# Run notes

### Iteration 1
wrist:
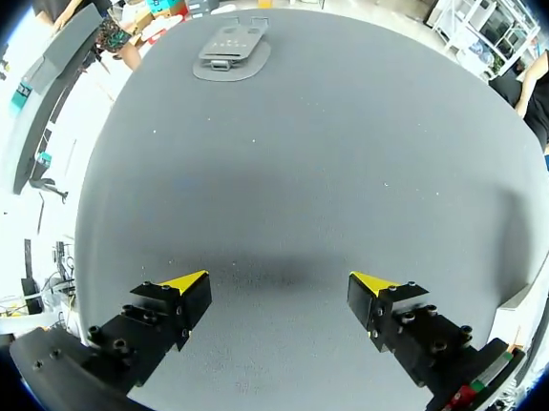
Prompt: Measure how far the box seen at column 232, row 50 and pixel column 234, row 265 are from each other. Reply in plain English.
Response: Best guess: 0.202 m.

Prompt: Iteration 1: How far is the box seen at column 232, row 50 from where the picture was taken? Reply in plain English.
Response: The box seen at column 232, row 50 sits about 0.158 m away.

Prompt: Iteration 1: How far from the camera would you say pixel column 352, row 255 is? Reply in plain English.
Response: Maybe 0.138 m.


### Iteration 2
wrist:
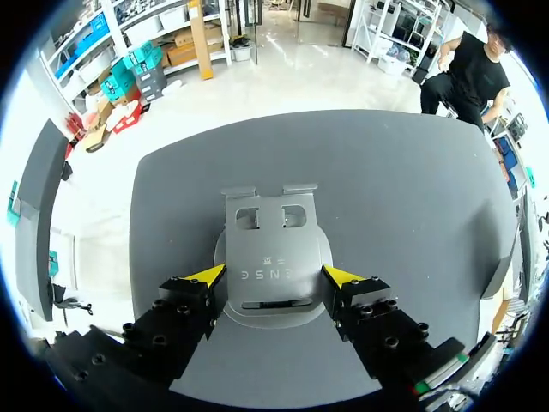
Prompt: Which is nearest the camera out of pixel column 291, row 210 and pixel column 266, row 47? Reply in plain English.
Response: That would be pixel column 291, row 210.

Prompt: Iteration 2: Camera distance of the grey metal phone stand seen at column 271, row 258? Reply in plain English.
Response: Approximately 0.099 m.


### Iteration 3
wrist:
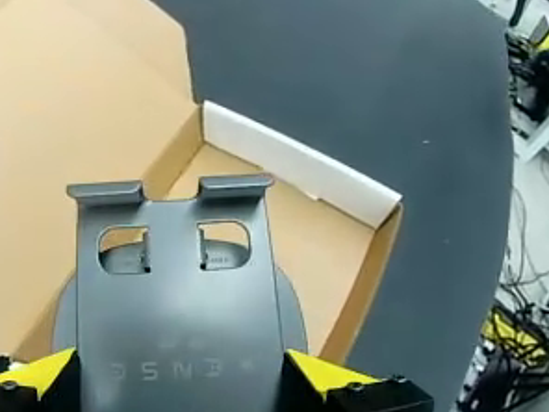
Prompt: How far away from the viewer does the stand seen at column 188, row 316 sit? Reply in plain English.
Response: 0.095 m from the camera.

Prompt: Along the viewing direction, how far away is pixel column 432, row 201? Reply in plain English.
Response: 0.284 m from the camera.

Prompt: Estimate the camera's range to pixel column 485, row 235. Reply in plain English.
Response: 0.281 m, roughly.


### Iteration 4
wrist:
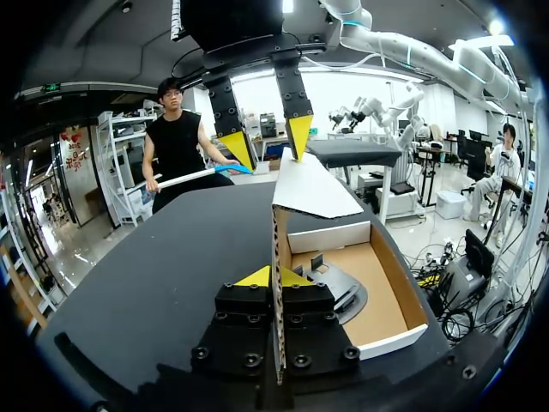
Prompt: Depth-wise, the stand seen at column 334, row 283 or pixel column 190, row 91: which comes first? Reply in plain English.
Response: Pretty sure it's the stand seen at column 334, row 283.

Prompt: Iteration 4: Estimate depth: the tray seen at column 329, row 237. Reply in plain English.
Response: 0.259 m or so.

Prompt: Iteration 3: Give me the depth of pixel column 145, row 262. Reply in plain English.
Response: Its depth is about 0.098 m.

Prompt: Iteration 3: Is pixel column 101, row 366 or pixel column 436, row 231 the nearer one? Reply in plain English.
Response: Pixel column 101, row 366 is nearer.

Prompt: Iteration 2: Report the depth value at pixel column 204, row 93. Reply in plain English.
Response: Close to 1.408 m.

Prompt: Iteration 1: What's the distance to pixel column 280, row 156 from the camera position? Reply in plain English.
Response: The depth is 0.153 m.

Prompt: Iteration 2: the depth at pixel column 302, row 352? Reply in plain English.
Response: The depth is 0.137 m.

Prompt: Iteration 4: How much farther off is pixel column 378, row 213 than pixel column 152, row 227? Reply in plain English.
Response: About 1.146 m further away.

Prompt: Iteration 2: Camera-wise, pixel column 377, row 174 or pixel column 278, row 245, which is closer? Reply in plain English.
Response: That's pixel column 278, row 245.

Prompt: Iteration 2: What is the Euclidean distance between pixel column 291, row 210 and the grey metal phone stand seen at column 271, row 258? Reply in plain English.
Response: About 0.033 m, straight-line.

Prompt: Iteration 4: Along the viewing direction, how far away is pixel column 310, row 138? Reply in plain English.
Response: It's about 4.183 m away.

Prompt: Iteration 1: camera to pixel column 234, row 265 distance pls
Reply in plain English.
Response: Approximately 0.138 m.

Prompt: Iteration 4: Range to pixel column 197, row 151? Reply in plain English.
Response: 1.190 m.

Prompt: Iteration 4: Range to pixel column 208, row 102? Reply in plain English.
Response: 4.452 m.

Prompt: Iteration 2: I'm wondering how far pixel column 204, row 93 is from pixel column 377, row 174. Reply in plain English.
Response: Best guess: 1.750 m.

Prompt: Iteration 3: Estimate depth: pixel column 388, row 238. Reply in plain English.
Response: About 0.227 m.

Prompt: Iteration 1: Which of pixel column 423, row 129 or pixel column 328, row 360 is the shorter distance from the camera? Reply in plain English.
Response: Pretty sure it's pixel column 328, row 360.

